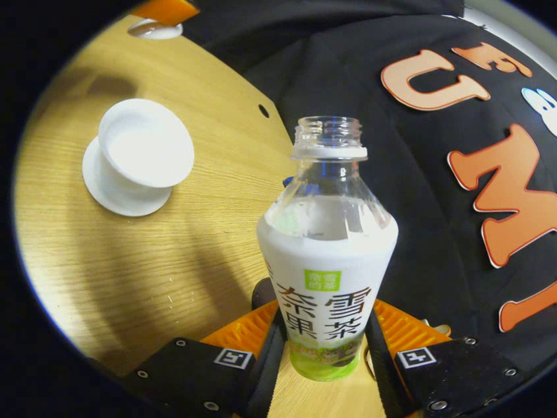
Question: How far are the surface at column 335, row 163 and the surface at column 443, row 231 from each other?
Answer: approx. 405 millimetres

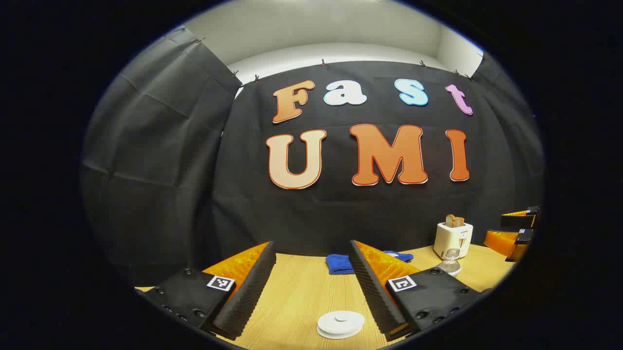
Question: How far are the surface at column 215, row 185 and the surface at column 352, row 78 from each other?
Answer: approx. 1050 millimetres

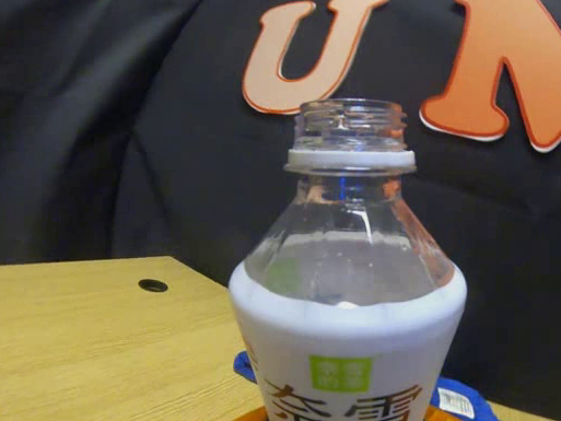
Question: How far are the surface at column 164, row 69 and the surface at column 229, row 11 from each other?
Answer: approx. 246 millimetres

